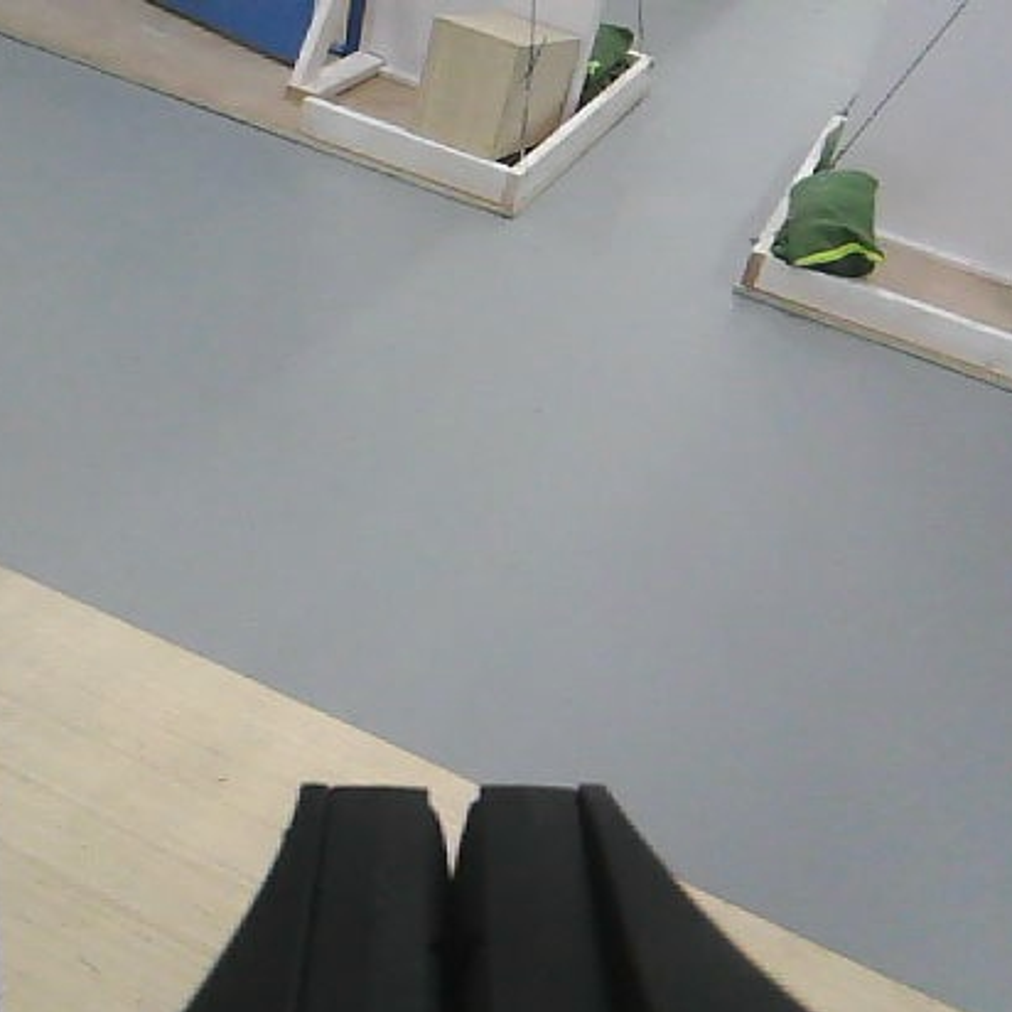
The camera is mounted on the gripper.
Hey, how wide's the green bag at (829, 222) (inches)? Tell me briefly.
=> The estimated width of the green bag at (829, 222) is 7.2 in.
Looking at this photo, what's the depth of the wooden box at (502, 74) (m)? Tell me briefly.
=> The camera is separated from the wooden box at (502, 74) by 2.560 m.
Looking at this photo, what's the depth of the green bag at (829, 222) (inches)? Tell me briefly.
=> Measured from the camera, the green bag at (829, 222) is 97.7 in away.
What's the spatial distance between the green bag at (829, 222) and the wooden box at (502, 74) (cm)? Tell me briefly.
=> The green bag at (829, 222) and the wooden box at (502, 74) are 74.0 cm apart.
